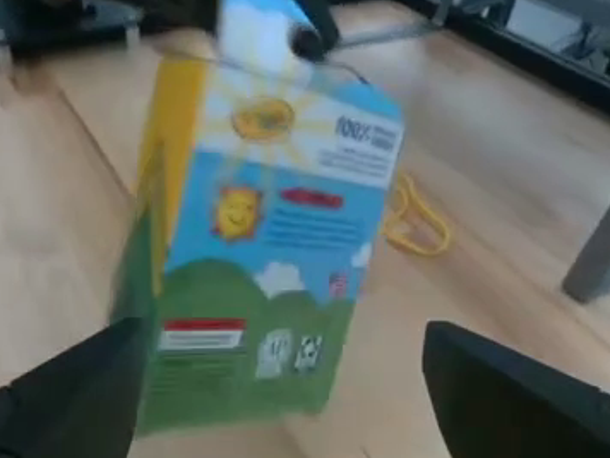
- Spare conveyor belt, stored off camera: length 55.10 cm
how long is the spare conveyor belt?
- The spare conveyor belt is 55.10 cm long.
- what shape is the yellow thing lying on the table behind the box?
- It's a thin, curvy loop.
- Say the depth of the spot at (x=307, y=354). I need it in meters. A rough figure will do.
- 0.16 metres
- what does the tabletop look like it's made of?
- It looks like light-colored wood.
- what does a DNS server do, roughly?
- Turns domain names into IP addresses
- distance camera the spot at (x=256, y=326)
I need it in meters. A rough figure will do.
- 0.15 metres
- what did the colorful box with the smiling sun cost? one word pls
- Unknown
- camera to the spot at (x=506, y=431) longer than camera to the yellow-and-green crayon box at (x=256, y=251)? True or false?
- false
